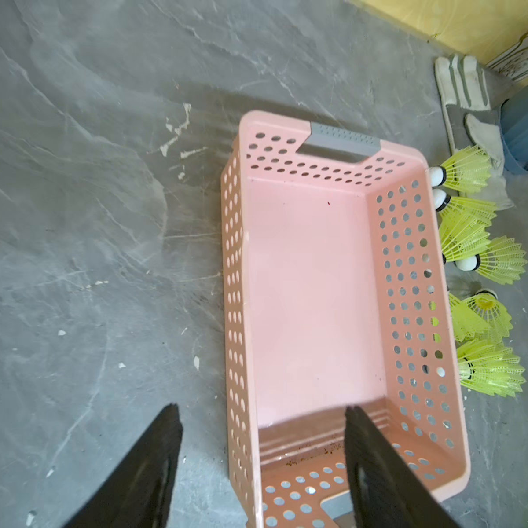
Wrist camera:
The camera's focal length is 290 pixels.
<question>Relative to the TCP, is the neon yellow-green plastic shuttlecock @ (491, 369) off to the right? (yes/no)</question>
<answer>yes</answer>
<question>How far must I push the gripper forward so the fingertips line up with the neon yellow-green plastic shuttlecock @ (491, 369)? Use centimetres. Tell me briefly.</question>
<answer>Around 19.1 centimetres forward.</answer>
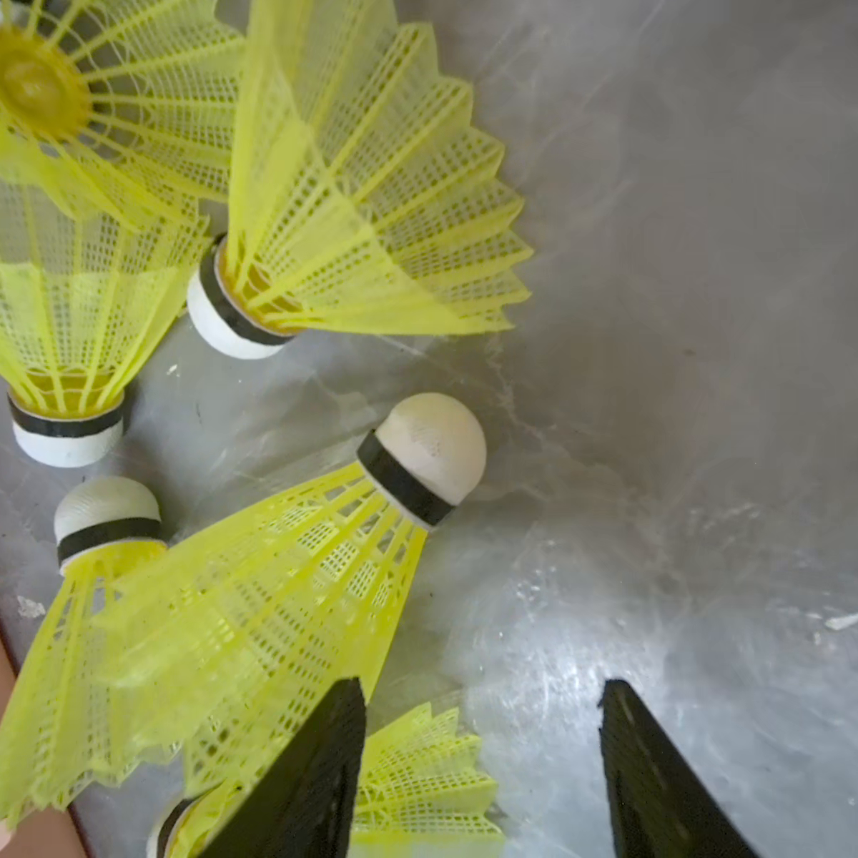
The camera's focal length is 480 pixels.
<question>Relative to the TCP, is the neon yellow-green plastic shuttlecock @ (263, 612) off to the right? (yes/no)</question>
<answer>no</answer>
<question>How far must I push the gripper forward so the fingertips line up with the neon yellow-green plastic shuttlecock @ (263, 612)? Use centimetres. Tell me briefly.</question>
<answer>Around 1.3 centimetres forward.</answer>
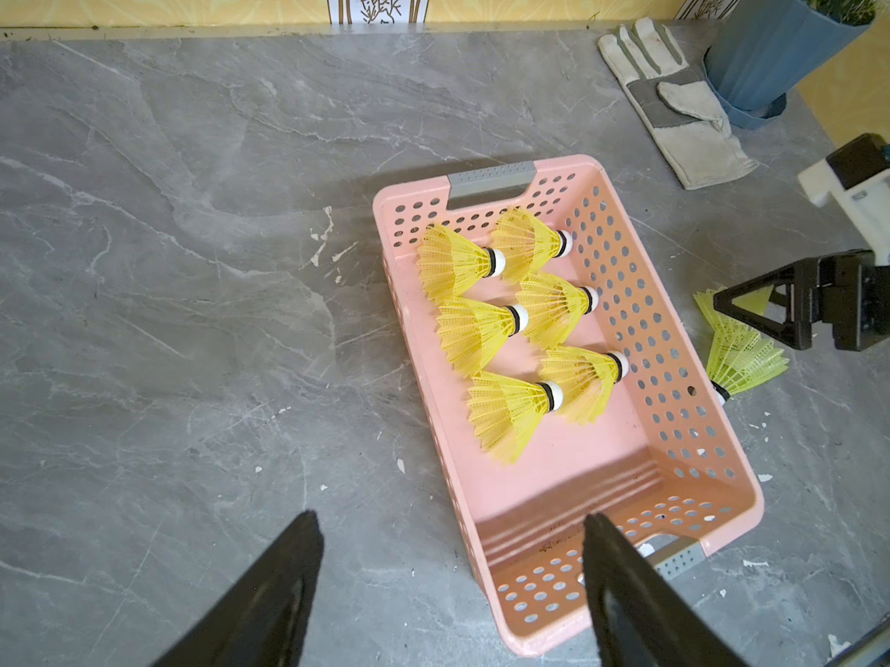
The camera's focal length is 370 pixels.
<question>Relative to the TCP, is the pink storage box @ (655, 466) off to the right? (yes/no)</question>
<answer>yes</answer>
<question>How far must I push the gripper forward so the fingertips line up with the pink storage box @ (655, 466)? Use centimetres. Tell me briefly.</question>
<answer>Around 18.6 centimetres forward.</answer>
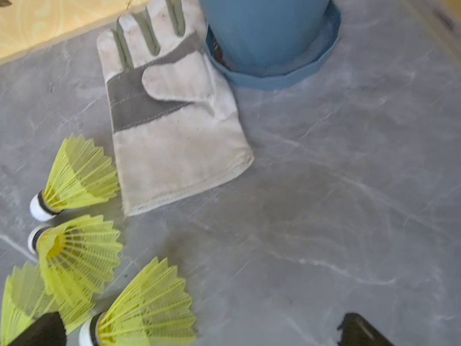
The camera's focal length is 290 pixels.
<question>Relative to the TCP, is the neon yellow-green plastic shuttlecock @ (78, 249) off to the right? (yes/no)</question>
<answer>no</answer>
<question>How far must I push the gripper forward so the fingertips line up with the white work glove @ (181, 145)? Use centimetres. Tell me briefly.</question>
<answer>Around 19.7 centimetres forward.</answer>
